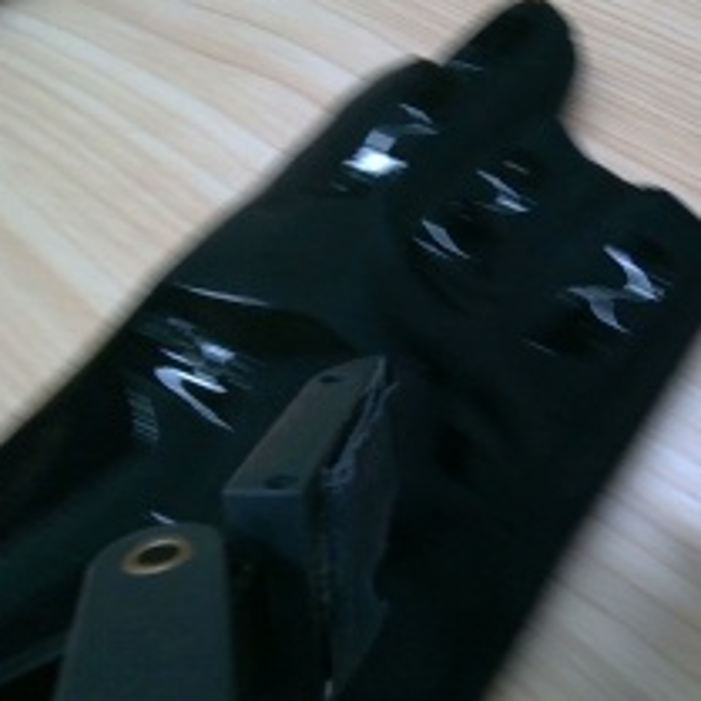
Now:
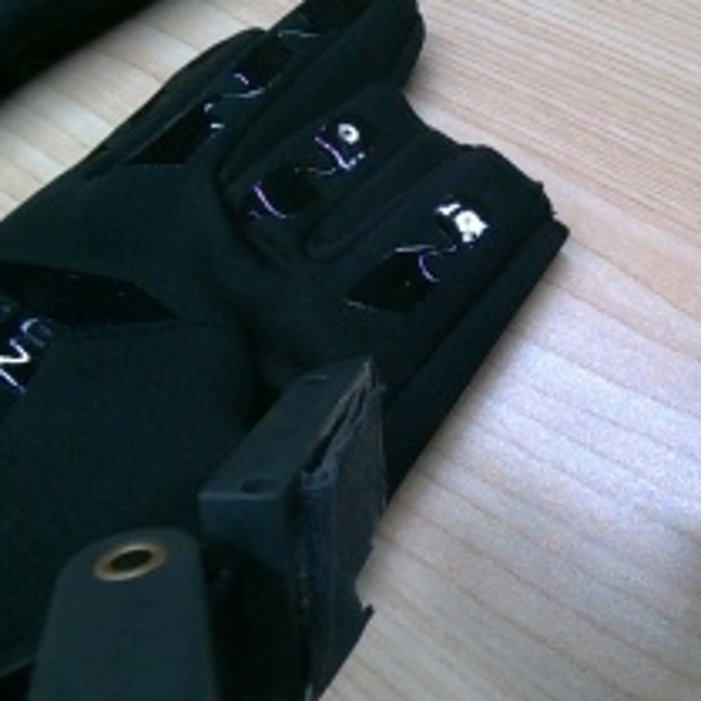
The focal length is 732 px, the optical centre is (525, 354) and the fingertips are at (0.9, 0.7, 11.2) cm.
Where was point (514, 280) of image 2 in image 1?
[684, 323]
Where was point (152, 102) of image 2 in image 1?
[319, 128]
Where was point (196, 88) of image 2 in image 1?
[365, 118]
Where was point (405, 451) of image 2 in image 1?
[579, 493]
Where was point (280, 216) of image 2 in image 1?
[460, 255]
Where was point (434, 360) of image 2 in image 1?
[609, 404]
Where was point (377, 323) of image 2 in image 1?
[553, 365]
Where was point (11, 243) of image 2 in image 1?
[199, 272]
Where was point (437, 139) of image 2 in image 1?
[603, 176]
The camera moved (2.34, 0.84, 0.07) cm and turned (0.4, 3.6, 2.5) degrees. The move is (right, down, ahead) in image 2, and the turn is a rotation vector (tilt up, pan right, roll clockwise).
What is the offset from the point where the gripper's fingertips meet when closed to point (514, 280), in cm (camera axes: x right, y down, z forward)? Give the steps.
Match in image 1: (684, 323)
Lens distortion: small
Without the rotation = (684, 323) rotated by (-0.4, -3.6, -2.5) degrees = (635, 323)
Shift in x = 635 − 514 = 121 px
Pixels from centre = 635 − 525 = 110 px
Depth = (focal length × move right − pixels from centre × move ahead) / shift = (732 × 2.34 − 110 × 0.07) / 121 = (1712.88 − 7.7) / 121 = 1705.18 / 121 = 14.1 cm
Right of the camera = (x − centre x) × depth / focal length = (514 − 525) × 14.1 / 732 = -0.2 cm
Down from the camera = (y − centre y) × depth / focal length = (280 − 354) × 14.1 / 732 = -1.4 cm
From the fingertips = (right, down, depth) − fingertips = (-0.2, -1.4, 14.1) − (0.9, 0.7, 11.2) = (-1.1, -2.1, 2.9) cm
Would the fingertips close on that exact spot? no
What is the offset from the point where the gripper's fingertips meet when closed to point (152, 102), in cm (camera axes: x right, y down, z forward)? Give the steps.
Match in image 1: (319, 128)
Lens distortion: small
Without the rotation = (319, 128) rotated by (-0.4, -3.6, -2.5) degrees = (259, 139)
Shift in x = 259 − 152 = 107 px
Pixels from centre = 259 − 525 = -266 px
Depth = (focal length × move right − pixels from centre × move ahead) / shift = (732 × 2.34 − (-266) × 0.07) / 107 = (1712.88 − (-18.62)) / 107 = 1731.5 / 107 = 16.2 cm
Right of the camera = (x − centre x) × depth / focal length = (152 − 525) × 16.2 / 732 = -8.3 cm
Down from the camera = (y − centre y) × depth / focal length = (102 − 354) × 16.2 / 732 = -5.6 cm
From the fingertips = (right, down, depth) − fingertips = (-8.3, -5.6, 16.2) − (0.9, 0.7, 11.2) = (-9.2, -6.3, 5.0) cm
Would the fingertips close on that exact spot? no
